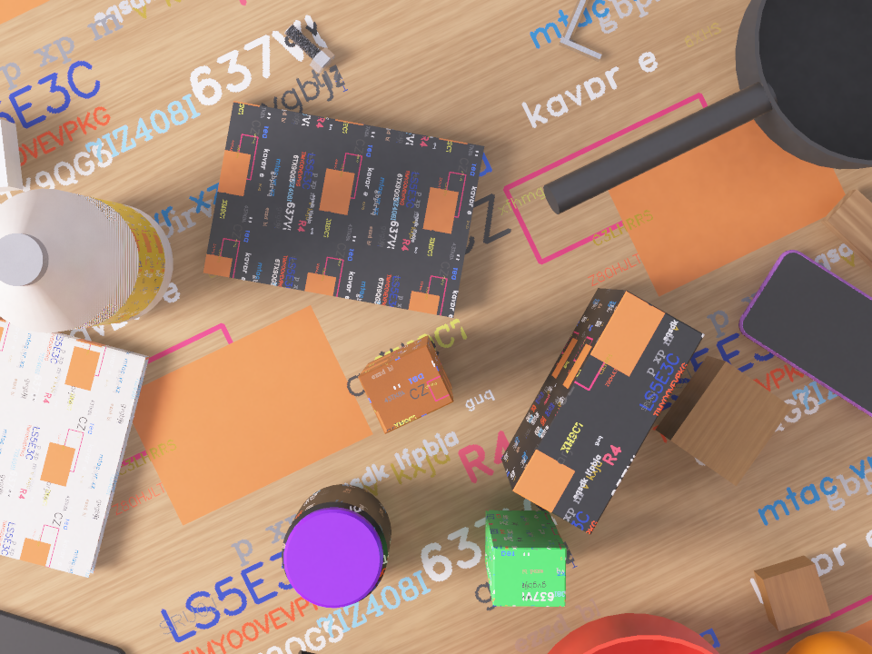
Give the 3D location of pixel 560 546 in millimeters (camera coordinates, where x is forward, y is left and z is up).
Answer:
(1168, -80, -141)

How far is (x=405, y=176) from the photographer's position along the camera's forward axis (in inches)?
51.79

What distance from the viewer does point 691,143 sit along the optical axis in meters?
1.234

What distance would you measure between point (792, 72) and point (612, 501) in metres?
0.342

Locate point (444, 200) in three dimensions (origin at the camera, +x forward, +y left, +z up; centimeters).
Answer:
(131.6, -0.6, 9.2)

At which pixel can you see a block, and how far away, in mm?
[792,592], 1308 mm

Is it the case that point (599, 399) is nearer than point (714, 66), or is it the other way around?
point (599, 399)

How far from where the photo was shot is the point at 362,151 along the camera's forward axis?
1.315 meters

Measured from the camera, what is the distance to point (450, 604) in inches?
53.05

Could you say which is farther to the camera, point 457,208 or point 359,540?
point 457,208

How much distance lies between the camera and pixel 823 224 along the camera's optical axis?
1340 millimetres

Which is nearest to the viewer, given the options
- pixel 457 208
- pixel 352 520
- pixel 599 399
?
pixel 599 399

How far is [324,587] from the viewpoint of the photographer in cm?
121.7

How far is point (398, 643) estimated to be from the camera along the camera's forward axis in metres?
1.348

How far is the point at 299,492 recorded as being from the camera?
134.5 cm

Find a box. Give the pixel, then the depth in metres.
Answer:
(406, 384), 1.159 metres

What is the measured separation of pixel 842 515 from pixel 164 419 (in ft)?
1.662

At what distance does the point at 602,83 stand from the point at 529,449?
0.307 meters

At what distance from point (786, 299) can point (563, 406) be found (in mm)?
271
